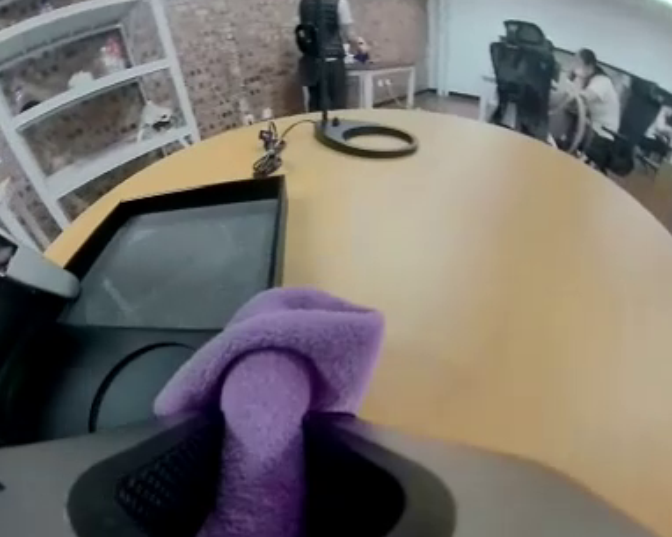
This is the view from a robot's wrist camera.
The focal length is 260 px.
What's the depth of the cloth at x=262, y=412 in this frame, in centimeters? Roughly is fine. 8 cm.
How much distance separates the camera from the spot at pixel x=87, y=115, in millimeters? 1106 mm.
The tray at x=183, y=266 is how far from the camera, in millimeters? 203 mm.
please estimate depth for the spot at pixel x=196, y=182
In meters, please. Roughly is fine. 0.35 m.
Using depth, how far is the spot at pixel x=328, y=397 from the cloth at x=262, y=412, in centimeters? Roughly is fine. 3 cm.
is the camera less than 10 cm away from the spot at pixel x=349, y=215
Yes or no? No.
